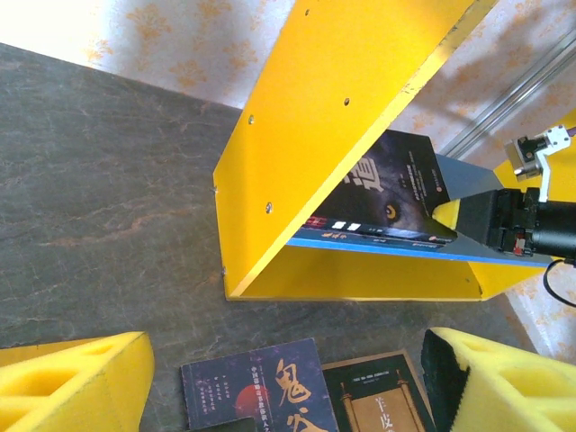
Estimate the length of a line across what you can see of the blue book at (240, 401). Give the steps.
True size ≈ 14.5 cm
Edge pixels: (187, 413), (325, 384)
Size in the image = √((325 - 187)² + (413 - 384)²) = 141 px
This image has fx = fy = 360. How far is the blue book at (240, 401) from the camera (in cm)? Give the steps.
Distance from the camera = focal length · true size / size in the image = 360 · 14.5 / 141 = 37.0 cm
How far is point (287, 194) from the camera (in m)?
0.32
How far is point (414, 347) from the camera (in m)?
0.51
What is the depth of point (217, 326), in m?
0.40
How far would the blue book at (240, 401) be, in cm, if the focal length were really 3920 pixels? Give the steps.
Distance from the camera = focal length · true size / size in the image = 3920 · 14.5 / 141 = 403.1 cm
